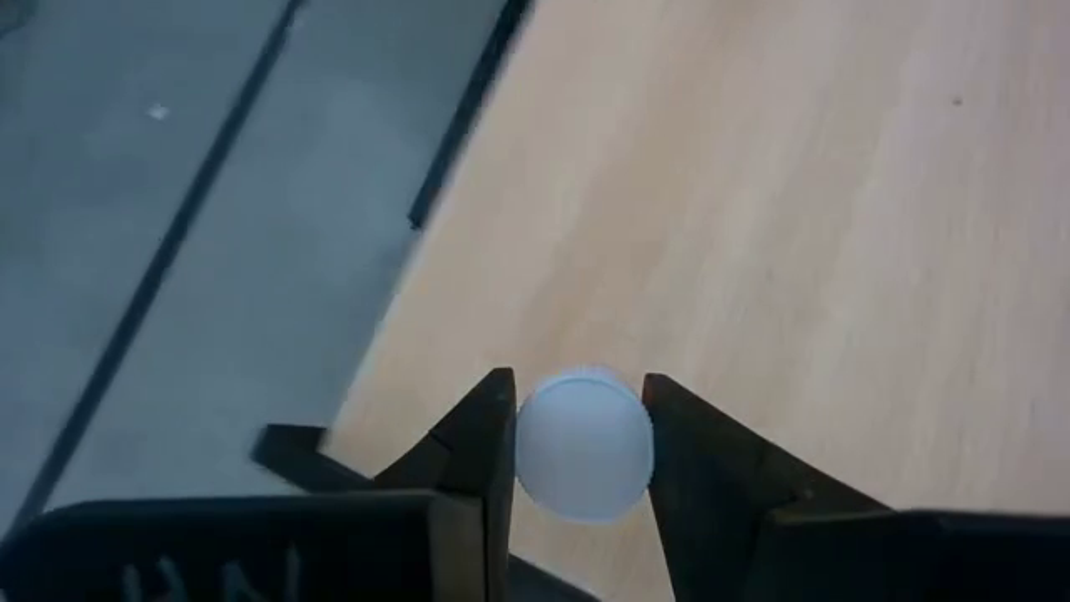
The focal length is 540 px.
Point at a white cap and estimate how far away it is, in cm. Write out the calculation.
Location: (585, 432)
Opposite edges: (584, 368), (584, 522)
Apparent size = 522 - 368 = 154 px
Physical size ≈ 2.6 cm
Depth = focal length × physical size / apparent size = 540 × 2.6 / 154 = 9.1 cm
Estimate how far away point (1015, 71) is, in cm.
16.4
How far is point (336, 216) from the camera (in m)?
1.279
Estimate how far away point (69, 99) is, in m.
1.557
